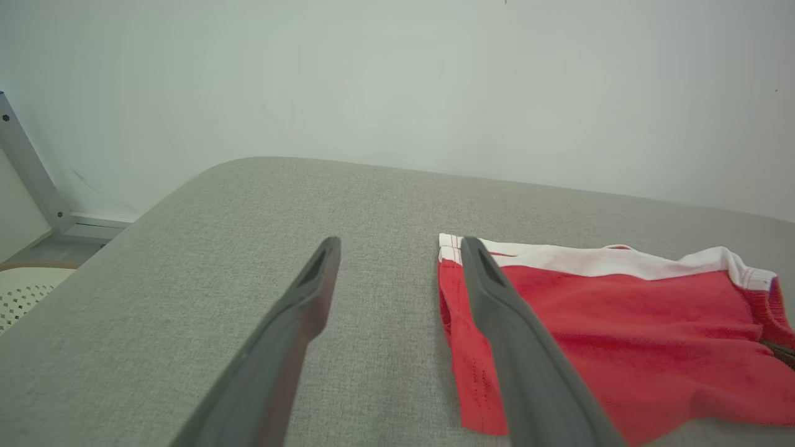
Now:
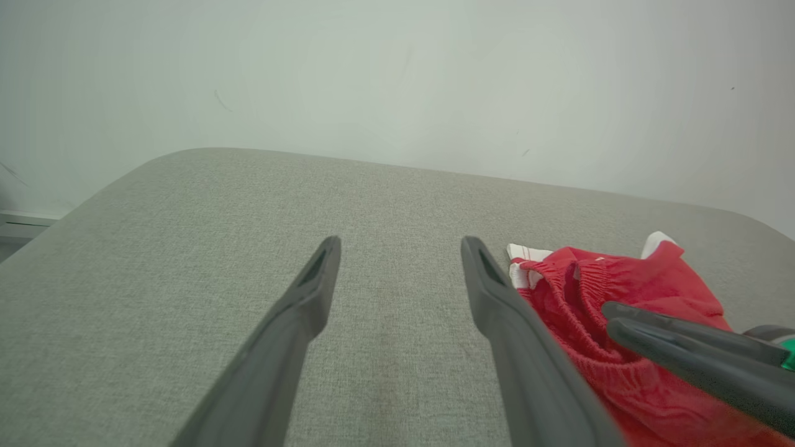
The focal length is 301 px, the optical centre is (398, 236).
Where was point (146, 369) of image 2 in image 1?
[228, 348]
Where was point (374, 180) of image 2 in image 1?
[413, 186]
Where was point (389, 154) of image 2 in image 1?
[422, 161]
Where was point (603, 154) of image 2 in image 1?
[638, 160]
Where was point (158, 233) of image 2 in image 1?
[226, 233]
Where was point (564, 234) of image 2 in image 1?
[598, 238]
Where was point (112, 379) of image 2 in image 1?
[201, 356]
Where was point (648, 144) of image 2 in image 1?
[686, 149]
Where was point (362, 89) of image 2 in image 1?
[398, 99]
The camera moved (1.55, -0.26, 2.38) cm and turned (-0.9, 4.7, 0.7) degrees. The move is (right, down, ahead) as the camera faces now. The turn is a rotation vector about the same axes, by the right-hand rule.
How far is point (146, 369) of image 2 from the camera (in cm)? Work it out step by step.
In image 1: (228, 348)
Lens distortion: too large to triangulate
Depth by eye ≈ 16.2 cm
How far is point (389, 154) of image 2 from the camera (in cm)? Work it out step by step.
In image 1: (422, 161)
Lens distortion: small
Corrected for the turn = (422, 161) rotated by (0.9, -4.7, -0.7) degrees = (396, 156)
Parallax in x = 396 - 389 = 7 px, too small to triangulate
Depth by eye ≈ 58.5 cm
